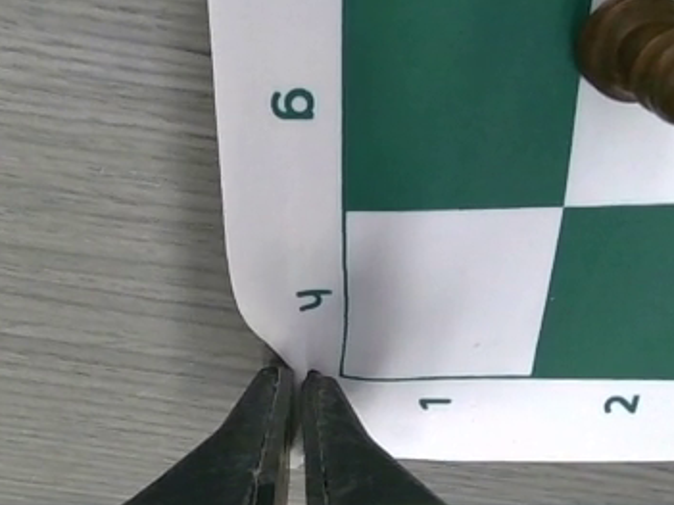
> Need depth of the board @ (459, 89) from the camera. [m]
0.12 m
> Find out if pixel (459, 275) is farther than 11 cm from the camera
Yes
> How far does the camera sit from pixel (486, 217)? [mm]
132 mm
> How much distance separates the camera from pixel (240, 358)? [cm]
15 cm
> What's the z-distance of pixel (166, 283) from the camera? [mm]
138 mm
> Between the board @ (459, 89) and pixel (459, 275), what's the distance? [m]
0.03 m
